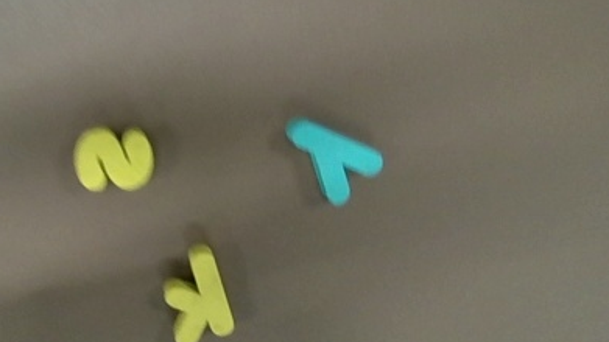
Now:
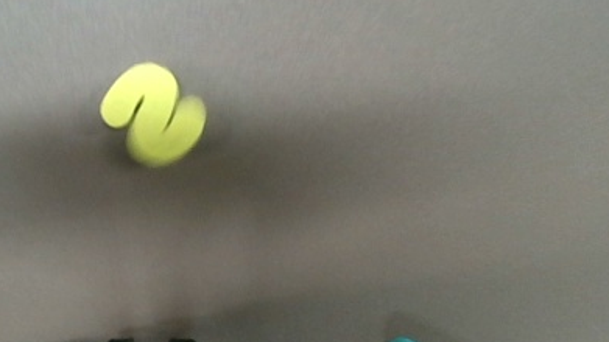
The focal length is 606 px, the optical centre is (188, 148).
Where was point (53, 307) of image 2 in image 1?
[9, 119]
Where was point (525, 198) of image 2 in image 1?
out of view
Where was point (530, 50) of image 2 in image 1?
out of view
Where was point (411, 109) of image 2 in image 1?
out of view
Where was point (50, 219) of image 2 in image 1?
out of view
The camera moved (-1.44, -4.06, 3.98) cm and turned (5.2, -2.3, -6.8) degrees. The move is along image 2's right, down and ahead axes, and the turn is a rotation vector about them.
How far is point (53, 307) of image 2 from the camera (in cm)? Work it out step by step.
Match in image 1: (9, 119)
Lens distortion: small
With the camera's turn undone = (9, 119) rotated by (-5.2, 2.3, 6.8) degrees = (37, 155)
Shift in y = 155 - 307 = -152 px
Pixels from centre = 155 - 148 = 7 px
Depth = (focal length × move down - pixels from centre × move ahead) / shift = (606 × (-4.06) - 7 × 3.98) / (-152) = (-2460.36 - 27.86) / (-152) = -2488.22 / (-152) = 16.4 cm
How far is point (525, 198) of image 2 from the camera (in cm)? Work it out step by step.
Match in image 1: out of view, so can't triangulate
Depth by eye ≈ 16.8 cm
